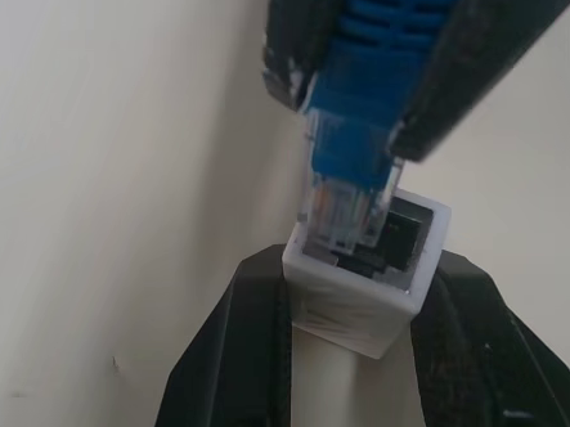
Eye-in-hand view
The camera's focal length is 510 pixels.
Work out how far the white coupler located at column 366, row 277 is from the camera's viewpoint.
Roughly 74mm from the viewpoint.

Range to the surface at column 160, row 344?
102mm from the camera.

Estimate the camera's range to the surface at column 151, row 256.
109mm.

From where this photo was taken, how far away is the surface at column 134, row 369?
Close to 100mm.

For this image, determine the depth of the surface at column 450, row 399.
67mm or so.

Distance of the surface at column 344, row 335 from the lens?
Roughly 91mm from the viewpoint.

